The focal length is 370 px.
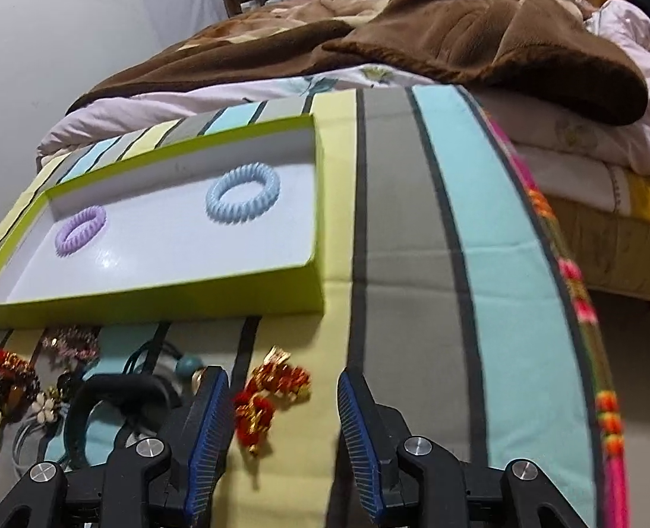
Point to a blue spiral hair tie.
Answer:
[243, 195]

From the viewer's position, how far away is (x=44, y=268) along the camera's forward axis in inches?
9.49

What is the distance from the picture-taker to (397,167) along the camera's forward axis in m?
0.245

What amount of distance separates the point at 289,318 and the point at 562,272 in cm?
14.1

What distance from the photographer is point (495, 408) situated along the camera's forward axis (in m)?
0.125

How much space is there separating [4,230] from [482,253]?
1.629 ft

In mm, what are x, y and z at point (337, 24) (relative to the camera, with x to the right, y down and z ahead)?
(43, -508, 656)

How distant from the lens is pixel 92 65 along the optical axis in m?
1.205

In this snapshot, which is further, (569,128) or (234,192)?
(569,128)

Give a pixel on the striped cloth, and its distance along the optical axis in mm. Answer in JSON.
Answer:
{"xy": [432, 244], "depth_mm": 190}

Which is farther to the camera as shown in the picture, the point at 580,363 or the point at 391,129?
the point at 391,129

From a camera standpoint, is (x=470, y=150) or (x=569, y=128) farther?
(x=569, y=128)

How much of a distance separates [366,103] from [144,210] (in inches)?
8.85

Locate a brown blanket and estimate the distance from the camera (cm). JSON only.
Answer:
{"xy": [461, 37], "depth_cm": 45.4}

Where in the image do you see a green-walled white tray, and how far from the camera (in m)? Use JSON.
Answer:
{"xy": [164, 301], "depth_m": 0.166}

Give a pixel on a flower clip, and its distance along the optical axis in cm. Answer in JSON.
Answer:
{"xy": [49, 403], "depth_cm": 13.7}

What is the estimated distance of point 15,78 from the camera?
2.852 feet

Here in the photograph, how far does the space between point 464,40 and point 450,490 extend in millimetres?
575

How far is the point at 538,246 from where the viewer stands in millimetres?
170

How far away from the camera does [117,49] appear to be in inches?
51.59

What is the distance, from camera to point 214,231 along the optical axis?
8.91 inches

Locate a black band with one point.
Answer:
[117,393]

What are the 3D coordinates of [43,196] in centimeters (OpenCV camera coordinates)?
(-27.6, -7.4, 28.1)
